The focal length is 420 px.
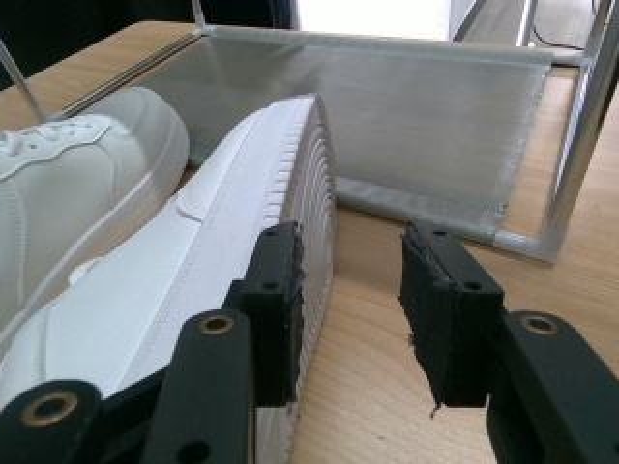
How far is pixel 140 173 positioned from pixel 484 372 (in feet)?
0.866

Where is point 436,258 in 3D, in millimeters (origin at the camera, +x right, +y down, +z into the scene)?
(26, 5, 85)

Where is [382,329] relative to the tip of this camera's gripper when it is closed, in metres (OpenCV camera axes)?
(0.028, 0.046, 0.114)

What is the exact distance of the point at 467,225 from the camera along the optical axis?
0.261m

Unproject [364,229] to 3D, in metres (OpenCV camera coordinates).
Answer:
(0.037, -0.002, 0.280)

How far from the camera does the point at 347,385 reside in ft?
0.679

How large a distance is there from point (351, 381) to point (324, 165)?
0.109 m

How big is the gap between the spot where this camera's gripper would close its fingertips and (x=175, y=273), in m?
0.069

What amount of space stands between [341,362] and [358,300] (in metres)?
0.039

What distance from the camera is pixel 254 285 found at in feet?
0.253

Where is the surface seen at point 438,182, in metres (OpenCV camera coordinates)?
(0.092, -0.035, 0.299)

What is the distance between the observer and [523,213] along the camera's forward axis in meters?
0.268

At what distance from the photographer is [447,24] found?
5.508 ft

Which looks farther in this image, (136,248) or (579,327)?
(579,327)

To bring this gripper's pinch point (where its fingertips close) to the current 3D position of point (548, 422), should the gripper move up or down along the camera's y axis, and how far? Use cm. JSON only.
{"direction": "down", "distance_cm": 1.8}

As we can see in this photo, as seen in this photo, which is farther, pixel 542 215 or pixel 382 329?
pixel 542 215

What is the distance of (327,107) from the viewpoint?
395 millimetres

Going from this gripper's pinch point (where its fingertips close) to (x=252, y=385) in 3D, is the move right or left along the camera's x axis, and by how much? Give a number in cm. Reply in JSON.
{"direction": "left", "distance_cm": 1.9}

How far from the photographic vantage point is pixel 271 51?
50.3 cm

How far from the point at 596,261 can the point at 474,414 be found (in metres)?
0.121

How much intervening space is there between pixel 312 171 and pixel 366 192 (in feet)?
0.372

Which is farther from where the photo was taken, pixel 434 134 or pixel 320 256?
pixel 434 134

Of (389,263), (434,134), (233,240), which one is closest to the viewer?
(233,240)

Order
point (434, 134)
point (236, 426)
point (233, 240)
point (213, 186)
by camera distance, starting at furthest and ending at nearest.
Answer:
point (434, 134) > point (213, 186) > point (233, 240) > point (236, 426)

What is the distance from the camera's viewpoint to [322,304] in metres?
0.225

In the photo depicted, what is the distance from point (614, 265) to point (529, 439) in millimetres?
219

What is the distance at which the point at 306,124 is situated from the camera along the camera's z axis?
183mm
